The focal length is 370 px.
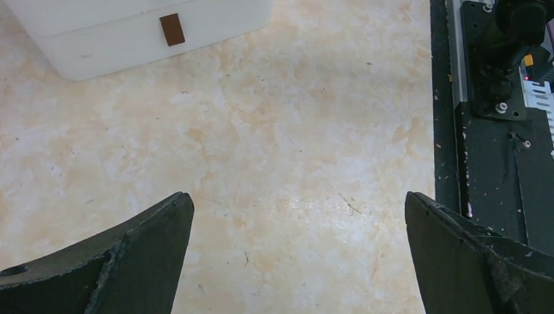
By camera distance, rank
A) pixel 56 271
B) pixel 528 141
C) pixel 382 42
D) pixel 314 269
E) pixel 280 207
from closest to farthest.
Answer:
pixel 56 271, pixel 314 269, pixel 280 207, pixel 528 141, pixel 382 42

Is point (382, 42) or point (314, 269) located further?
point (382, 42)

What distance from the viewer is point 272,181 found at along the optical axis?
402 mm

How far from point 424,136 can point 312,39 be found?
0.629 ft

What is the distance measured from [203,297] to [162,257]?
9.92 inches

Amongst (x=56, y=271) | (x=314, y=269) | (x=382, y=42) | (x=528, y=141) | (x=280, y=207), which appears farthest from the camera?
(x=382, y=42)

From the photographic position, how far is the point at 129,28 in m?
0.400

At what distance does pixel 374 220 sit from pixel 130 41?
13.01 inches

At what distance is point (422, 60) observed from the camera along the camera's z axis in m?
0.486

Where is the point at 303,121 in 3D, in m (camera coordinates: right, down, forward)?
(0.031, -0.042, 0.436)

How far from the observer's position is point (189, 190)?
39.3 centimetres

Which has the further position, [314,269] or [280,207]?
[280,207]

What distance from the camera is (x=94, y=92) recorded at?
1.430ft

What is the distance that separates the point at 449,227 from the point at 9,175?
430 millimetres

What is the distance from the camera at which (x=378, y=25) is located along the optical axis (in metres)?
0.507

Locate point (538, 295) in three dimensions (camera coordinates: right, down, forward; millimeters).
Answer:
(47, 25, 64)

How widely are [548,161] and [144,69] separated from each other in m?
0.498

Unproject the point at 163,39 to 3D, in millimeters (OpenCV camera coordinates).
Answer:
(-130, -136, 432)

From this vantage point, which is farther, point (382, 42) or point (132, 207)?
point (382, 42)

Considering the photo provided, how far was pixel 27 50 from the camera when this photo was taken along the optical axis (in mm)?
455

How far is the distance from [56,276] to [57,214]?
0.351m

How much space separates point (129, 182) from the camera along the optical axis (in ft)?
1.289

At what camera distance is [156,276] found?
11.5cm
